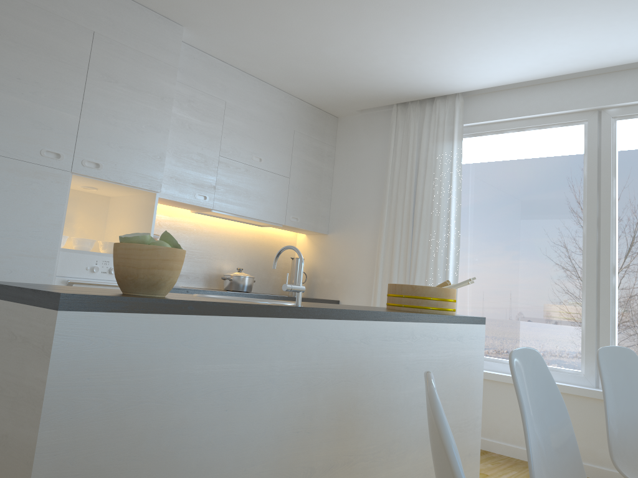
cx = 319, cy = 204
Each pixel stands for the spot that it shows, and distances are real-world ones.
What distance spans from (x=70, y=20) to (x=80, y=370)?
250 centimetres

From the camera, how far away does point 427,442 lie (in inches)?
99.2

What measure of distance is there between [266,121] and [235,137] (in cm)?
38

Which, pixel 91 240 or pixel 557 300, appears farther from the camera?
pixel 557 300

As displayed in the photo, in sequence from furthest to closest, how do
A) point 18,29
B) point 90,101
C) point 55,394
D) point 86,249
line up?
point 86,249 → point 90,101 → point 18,29 → point 55,394

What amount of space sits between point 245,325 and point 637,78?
133 inches

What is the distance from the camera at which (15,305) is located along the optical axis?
1387mm

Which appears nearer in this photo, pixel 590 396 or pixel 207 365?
pixel 207 365

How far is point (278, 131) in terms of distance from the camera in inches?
186

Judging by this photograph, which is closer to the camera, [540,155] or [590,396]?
[590,396]

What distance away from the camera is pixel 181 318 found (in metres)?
1.50

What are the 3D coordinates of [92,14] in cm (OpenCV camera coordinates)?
(-133, -112, 324)

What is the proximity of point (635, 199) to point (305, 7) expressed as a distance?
8.27ft

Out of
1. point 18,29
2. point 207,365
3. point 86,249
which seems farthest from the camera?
point 86,249

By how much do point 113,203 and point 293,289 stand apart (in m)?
2.39

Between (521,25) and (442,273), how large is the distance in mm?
1930

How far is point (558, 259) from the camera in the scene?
3945 millimetres

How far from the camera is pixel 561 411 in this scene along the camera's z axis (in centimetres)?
163

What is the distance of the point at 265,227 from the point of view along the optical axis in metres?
5.11

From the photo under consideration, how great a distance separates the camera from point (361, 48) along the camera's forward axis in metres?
3.83

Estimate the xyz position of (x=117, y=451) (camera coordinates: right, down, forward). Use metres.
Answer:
(-0.49, 0.60, 1.34)

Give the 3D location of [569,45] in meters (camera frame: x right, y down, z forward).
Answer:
(1.60, -1.02, 3.52)

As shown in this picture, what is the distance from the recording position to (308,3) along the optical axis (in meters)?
3.30
